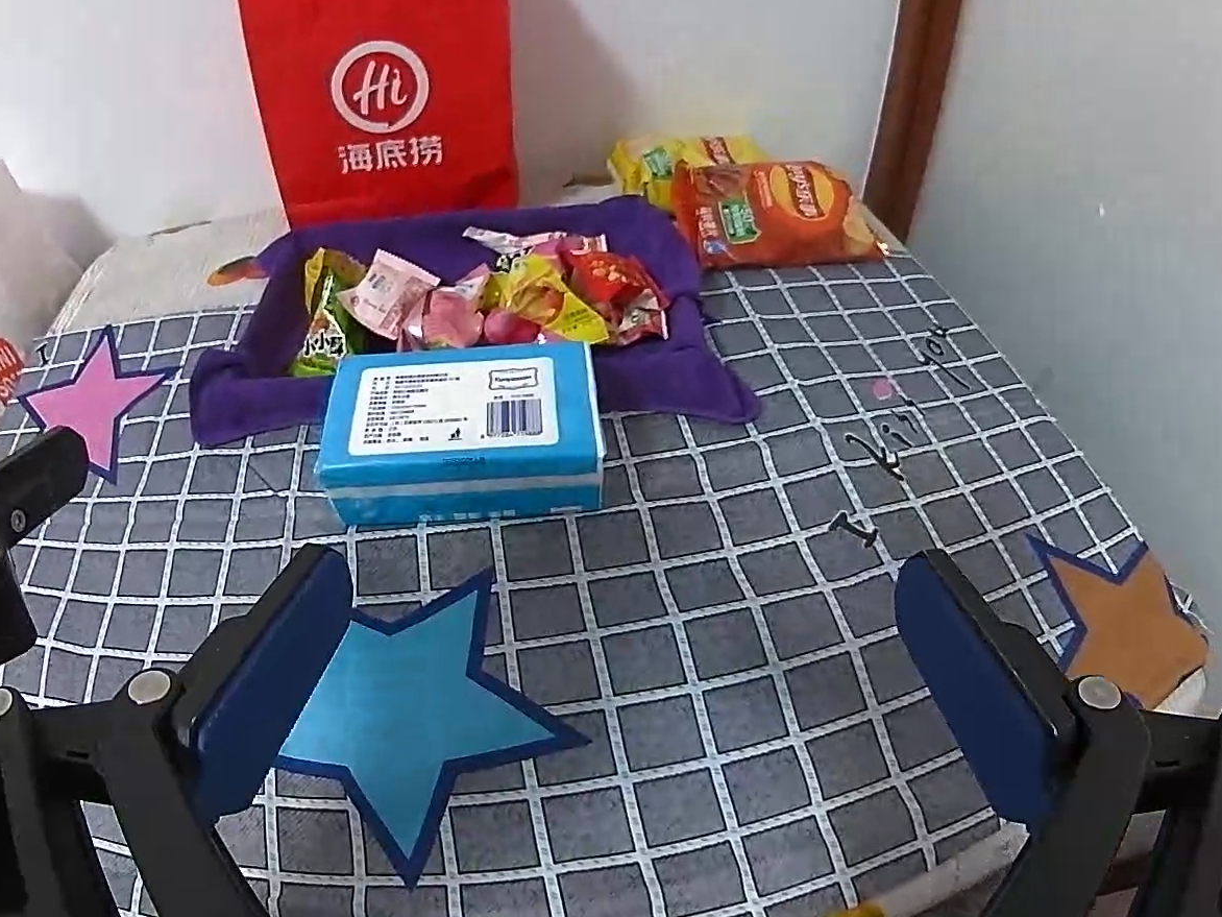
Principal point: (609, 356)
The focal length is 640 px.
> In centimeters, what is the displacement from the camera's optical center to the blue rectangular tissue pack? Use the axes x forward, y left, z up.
32.9, 8.6, -3.6
